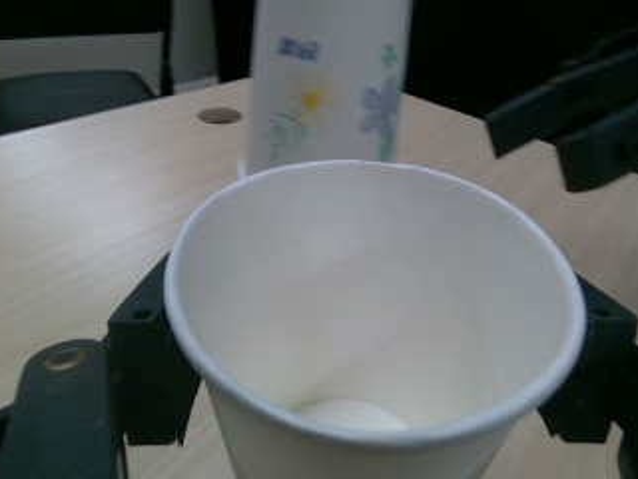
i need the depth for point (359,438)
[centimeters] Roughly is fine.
5 centimeters.
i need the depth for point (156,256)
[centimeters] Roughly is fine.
29 centimeters.
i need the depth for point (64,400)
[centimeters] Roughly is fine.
5 centimeters.
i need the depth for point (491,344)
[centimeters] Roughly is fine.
8 centimeters.
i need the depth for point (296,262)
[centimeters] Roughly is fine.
10 centimeters.
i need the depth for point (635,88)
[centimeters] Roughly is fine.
21 centimeters.
